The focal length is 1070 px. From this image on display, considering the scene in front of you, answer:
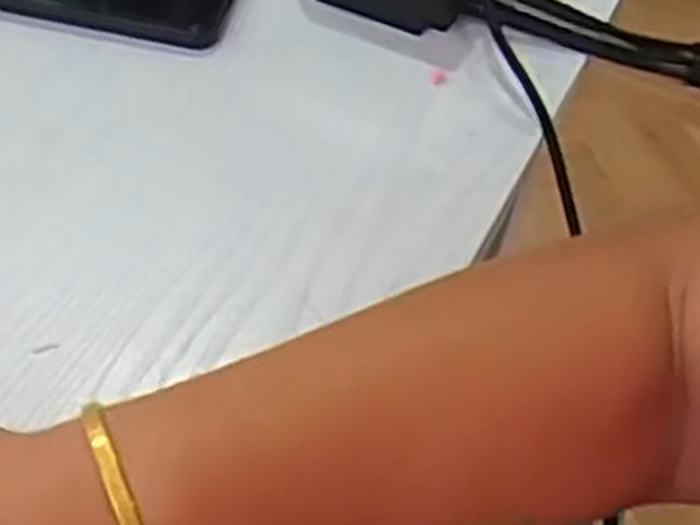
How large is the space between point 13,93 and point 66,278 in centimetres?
11.1

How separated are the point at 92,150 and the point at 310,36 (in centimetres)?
12.3

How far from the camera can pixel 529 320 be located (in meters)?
0.326

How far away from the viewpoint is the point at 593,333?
0.323 meters

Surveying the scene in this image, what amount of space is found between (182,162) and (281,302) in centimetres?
7.9

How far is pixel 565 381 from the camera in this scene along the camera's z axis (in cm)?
31.8

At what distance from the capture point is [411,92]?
488 millimetres

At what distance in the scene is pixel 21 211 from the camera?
422 mm

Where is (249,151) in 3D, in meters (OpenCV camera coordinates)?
(-0.043, -0.047, 0.452)

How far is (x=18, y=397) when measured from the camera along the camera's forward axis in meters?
0.373

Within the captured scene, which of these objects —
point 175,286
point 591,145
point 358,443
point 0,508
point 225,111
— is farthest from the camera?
point 591,145

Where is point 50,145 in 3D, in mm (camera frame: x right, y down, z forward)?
(-128, -50, 446)

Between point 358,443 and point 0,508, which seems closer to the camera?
point 0,508

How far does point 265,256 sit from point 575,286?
0.438 ft

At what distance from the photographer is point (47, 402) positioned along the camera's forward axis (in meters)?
0.373

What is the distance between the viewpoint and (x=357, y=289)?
419 millimetres

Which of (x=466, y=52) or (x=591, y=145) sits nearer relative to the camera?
(x=466, y=52)

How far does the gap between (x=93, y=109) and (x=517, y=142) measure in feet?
0.609

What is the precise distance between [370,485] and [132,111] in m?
0.222

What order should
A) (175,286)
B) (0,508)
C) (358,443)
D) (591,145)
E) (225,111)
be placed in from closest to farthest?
1. (0,508)
2. (358,443)
3. (175,286)
4. (225,111)
5. (591,145)

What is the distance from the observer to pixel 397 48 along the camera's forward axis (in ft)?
1.657

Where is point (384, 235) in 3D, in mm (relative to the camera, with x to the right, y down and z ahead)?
(13, -12, 437)

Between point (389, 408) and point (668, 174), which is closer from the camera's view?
point (389, 408)
